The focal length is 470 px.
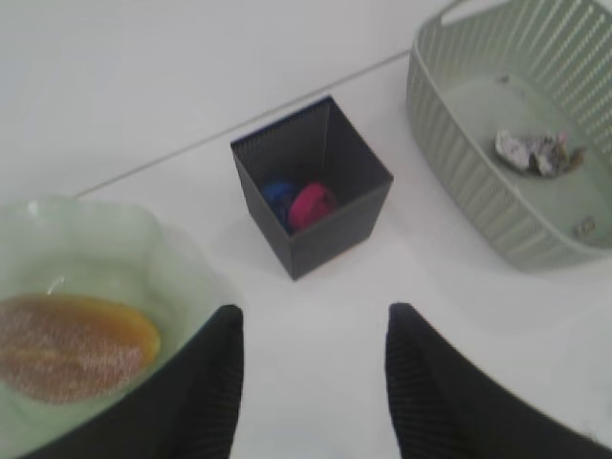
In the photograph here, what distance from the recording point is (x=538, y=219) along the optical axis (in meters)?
0.279

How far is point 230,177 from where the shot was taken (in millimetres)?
389

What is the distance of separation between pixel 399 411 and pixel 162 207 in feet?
1.011

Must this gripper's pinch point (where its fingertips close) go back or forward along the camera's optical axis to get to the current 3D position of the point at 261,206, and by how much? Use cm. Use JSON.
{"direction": "forward", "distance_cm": 16.0}

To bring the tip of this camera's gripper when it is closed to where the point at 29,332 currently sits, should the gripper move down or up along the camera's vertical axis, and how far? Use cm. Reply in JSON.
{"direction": "down", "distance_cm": 3.7}

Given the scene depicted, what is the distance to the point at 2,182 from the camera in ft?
1.265

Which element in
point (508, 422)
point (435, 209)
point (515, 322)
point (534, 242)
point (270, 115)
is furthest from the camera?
point (270, 115)

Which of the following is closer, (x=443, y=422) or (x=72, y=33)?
(x=443, y=422)

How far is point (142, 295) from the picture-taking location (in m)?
0.339

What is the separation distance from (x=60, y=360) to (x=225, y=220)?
0.490 ft

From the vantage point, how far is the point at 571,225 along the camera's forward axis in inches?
14.64

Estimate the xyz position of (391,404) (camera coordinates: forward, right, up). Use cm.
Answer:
(11.3, 2.0, -4.6)

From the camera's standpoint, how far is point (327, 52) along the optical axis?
0.442 meters

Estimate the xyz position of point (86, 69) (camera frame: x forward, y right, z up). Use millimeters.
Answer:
(430, -199, 131)

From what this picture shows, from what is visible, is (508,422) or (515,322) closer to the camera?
(508,422)

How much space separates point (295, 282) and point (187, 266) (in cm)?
8.6

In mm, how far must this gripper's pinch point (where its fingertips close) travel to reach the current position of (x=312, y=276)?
238

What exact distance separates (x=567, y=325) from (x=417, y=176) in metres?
0.156

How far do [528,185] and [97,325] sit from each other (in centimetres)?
33.4

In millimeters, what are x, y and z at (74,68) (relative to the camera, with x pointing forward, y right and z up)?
(430, -211, 132)

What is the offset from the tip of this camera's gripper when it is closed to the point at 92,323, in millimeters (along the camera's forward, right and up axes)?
(164, -131, -34)

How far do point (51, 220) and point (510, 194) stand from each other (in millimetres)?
301

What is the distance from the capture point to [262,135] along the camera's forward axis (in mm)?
285

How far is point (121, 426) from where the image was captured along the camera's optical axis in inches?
2.69

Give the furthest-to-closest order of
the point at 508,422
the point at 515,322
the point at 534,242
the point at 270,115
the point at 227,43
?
the point at 227,43 → the point at 270,115 → the point at 515,322 → the point at 534,242 → the point at 508,422

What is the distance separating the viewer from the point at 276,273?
358 mm

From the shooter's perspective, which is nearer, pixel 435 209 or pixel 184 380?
pixel 184 380
